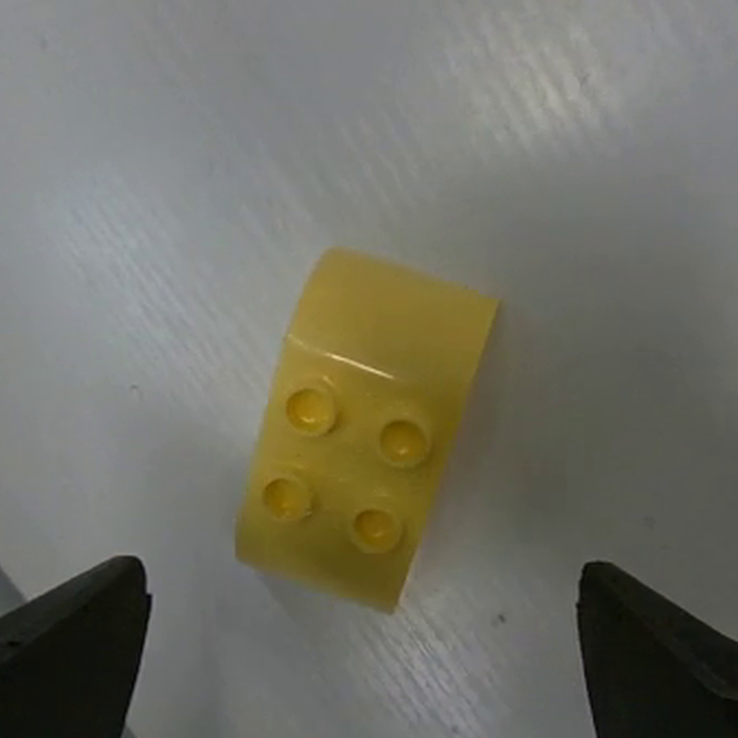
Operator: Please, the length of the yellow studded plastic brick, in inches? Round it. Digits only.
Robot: 2
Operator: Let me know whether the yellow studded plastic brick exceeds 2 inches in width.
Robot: nope
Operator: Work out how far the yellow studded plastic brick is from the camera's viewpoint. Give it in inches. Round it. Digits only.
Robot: 6
